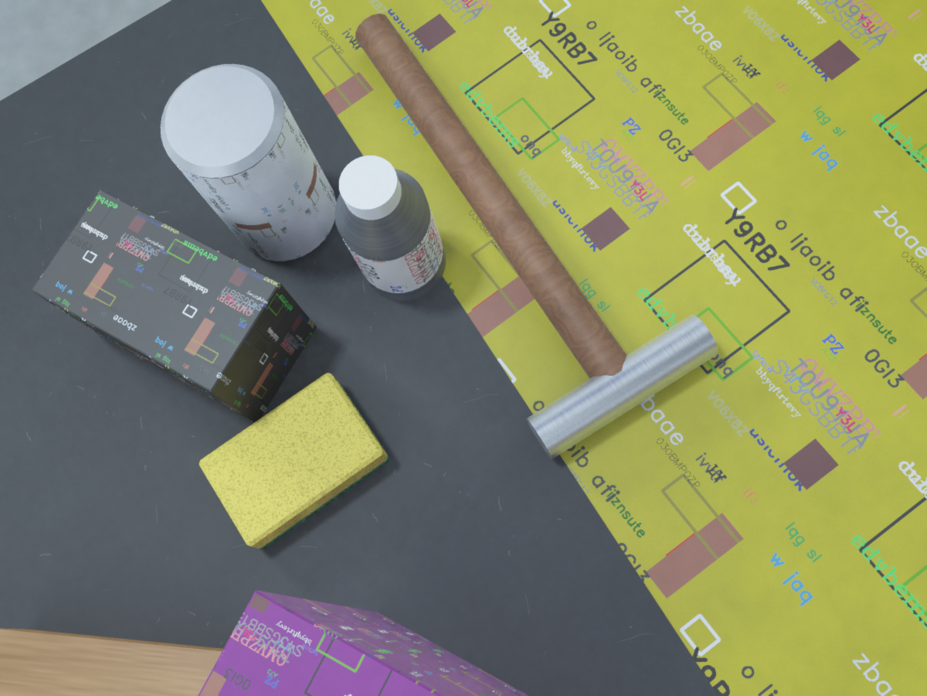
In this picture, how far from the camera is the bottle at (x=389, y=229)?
Roughly 517 mm
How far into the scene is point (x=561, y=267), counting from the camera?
Roughly 571 mm
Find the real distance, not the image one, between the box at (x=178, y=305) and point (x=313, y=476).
Roughly 118 mm
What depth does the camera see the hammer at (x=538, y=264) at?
Roughly 568 mm
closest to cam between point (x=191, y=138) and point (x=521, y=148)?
Point (x=191, y=138)
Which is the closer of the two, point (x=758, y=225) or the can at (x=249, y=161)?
The can at (x=249, y=161)
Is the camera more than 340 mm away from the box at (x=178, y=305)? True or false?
True
